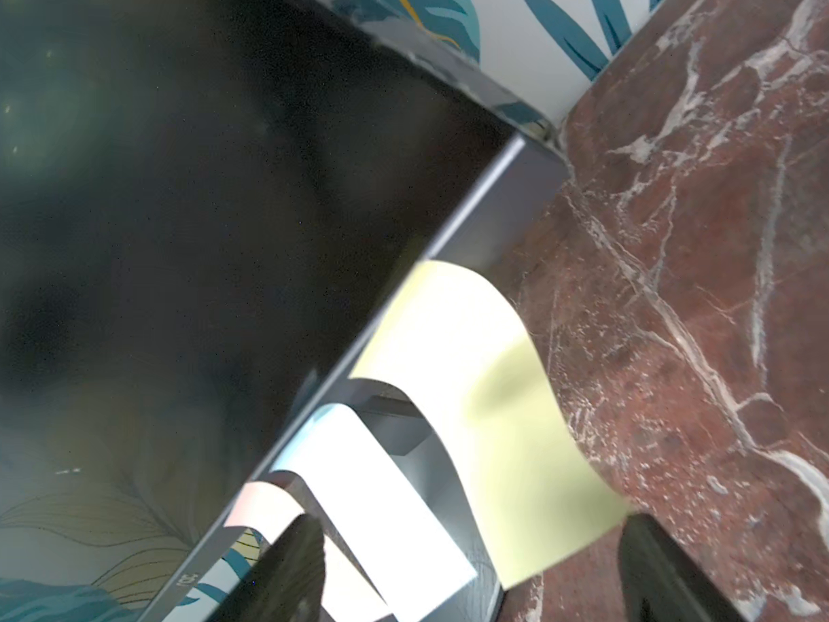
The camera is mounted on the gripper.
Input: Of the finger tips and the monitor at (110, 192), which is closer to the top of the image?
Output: the monitor at (110, 192)
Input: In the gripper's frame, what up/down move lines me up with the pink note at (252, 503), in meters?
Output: down: 0.082 m
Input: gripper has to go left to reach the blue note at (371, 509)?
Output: yep
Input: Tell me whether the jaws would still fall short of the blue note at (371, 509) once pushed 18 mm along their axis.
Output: yep
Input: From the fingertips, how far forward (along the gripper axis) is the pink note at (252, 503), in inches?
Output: 2.8 in
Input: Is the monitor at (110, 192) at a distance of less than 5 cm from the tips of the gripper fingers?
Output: nope
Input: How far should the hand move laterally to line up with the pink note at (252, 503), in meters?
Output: left: 0.094 m
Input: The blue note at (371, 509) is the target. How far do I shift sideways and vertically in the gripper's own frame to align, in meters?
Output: left: 0.034 m, down: 0.047 m
